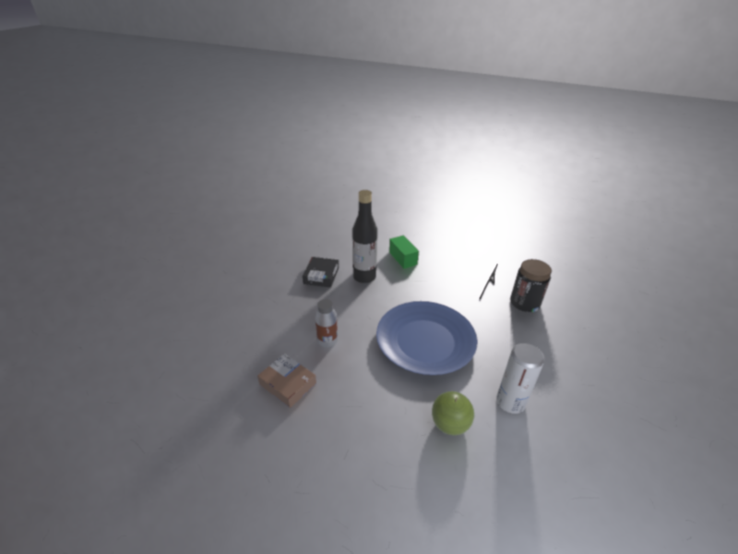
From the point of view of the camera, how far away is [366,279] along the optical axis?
1038 millimetres

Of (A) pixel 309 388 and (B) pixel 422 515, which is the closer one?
(B) pixel 422 515

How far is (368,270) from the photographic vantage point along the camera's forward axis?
3.350ft

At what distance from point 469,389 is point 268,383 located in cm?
37.4

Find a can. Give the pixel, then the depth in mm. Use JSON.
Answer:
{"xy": [519, 378], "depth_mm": 698}

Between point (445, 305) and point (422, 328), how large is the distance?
79 millimetres

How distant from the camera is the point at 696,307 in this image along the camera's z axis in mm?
990

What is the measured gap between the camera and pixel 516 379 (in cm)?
70.4

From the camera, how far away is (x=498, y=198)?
1395 mm

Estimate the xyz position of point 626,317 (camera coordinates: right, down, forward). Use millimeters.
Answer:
(586, 91, 961)

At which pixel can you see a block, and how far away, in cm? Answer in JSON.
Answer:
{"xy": [404, 251], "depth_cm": 107.6}

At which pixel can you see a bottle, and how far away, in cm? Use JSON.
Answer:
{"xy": [326, 323], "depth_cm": 83.7}

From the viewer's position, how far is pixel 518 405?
741mm

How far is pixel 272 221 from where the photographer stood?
1269 mm

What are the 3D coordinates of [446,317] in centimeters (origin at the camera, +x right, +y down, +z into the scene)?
(17.3, 8.9, 93.5)

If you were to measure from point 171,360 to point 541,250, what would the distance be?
0.957m

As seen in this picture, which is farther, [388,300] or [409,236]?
[409,236]

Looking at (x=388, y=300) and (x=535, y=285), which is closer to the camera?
(x=535, y=285)

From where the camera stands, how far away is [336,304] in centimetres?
98.3

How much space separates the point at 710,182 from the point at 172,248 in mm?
1812
